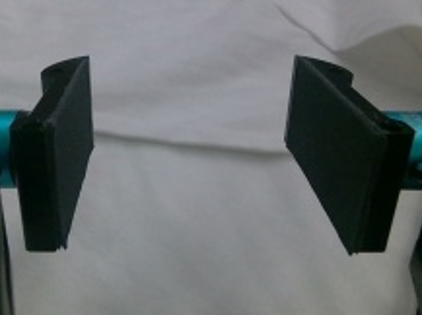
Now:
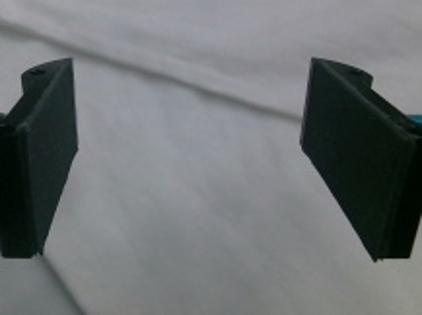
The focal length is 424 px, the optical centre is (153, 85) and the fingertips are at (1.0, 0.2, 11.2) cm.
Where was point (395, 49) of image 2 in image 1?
[252, 63]
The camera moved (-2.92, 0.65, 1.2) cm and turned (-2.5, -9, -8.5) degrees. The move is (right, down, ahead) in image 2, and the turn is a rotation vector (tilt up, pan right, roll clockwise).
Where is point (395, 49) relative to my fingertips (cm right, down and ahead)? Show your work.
Same point in image 1: (252, 63)
Lens distortion: small
With the camera's turn undone = (252, 63) rotated by (2.5, 9, 8.5) degrees = (329, 64)
Shift in x = 329 - 395 = -66 px
Pixels from centre = 329 - 153 = 176 px
Depth = (focal length × move right - pixels from centre × move ahead) / shift = (424 × (-2.92) - 176 × 1.2) / (-66) = (-1238.08 - 211.2) / (-66) = -1449.28 / (-66) = 22.0 cm
Right of the camera = (x - centre x) × depth / focal length = (395 - 153) × 22.0 / 424 = 12.6 cm
Down from the camera = (y - centre y) × depth / focal length = (49 - 85) × 22.0 / 424 = -1.9 cm
From the fingertips = (right, down, depth) - fingertips = (12.6, -1.9, 22.0) - (1.0, 0.2, 11.2) = (11.6, -2.1, 10.8) cm
Would closing now pinch that exact spot? no
